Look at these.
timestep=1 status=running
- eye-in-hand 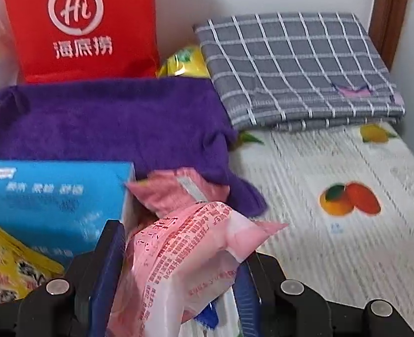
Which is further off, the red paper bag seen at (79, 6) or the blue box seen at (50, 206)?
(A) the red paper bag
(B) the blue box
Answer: (A) the red paper bag
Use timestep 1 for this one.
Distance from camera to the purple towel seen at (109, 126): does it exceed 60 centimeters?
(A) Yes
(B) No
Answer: (B) No
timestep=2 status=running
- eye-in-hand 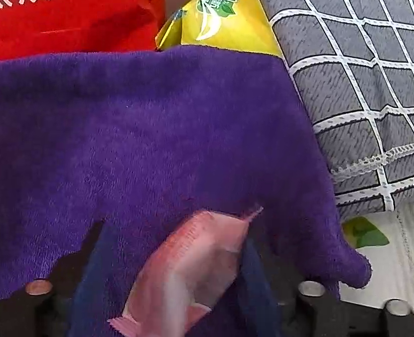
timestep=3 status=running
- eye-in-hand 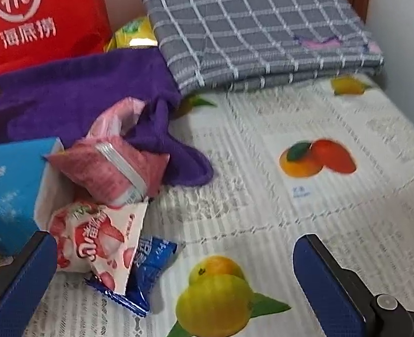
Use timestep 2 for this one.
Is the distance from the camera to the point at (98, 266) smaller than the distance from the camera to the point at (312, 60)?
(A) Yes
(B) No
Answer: (A) Yes
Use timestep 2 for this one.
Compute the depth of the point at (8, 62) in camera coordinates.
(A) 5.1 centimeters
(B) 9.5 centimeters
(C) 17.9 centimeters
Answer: (C) 17.9 centimeters
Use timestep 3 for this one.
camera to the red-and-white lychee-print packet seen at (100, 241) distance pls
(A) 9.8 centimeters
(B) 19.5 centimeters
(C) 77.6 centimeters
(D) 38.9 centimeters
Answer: (B) 19.5 centimeters
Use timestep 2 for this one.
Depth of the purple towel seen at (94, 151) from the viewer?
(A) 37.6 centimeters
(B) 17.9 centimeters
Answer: (B) 17.9 centimeters
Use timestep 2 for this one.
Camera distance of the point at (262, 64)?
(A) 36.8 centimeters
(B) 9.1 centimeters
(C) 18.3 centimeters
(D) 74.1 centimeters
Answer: (C) 18.3 centimeters
